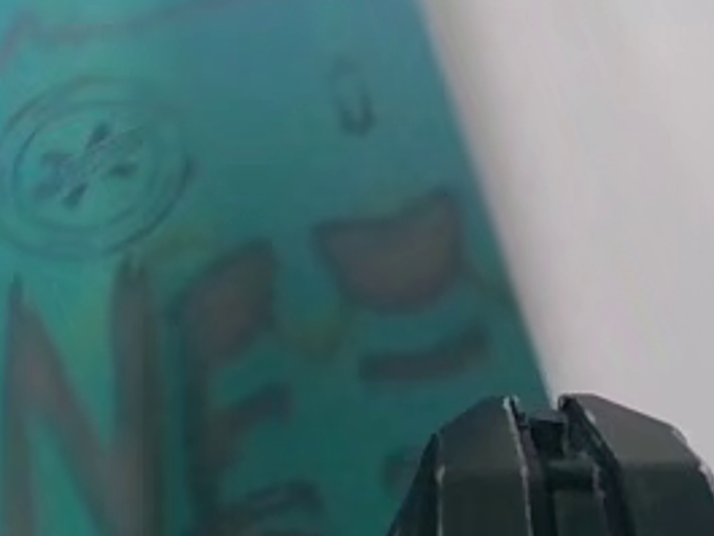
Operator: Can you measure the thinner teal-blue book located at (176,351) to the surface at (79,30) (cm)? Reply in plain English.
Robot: The real-world distance between the thinner teal-blue book located at (176,351) and the surface at (79,30) is approximately 5.3 cm.
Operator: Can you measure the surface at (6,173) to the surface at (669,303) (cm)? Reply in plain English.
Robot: The real-world distance between the surface at (6,173) and the surface at (669,303) is approximately 9.8 cm.
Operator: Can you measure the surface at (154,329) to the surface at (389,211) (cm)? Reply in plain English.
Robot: The real-world distance between the surface at (154,329) and the surface at (389,211) is approximately 3.5 cm.
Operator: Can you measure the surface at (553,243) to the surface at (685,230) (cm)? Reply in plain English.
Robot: The real-world distance between the surface at (553,243) and the surface at (685,230) is approximately 2.3 cm.
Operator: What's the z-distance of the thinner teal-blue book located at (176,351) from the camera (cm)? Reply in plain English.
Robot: In this image, the depth of the thinner teal-blue book located at (176,351) is roughly 13.1 cm.
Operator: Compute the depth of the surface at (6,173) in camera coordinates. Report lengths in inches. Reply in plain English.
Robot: The camera sees the surface at (6,173) at a depth of 5.4 in.
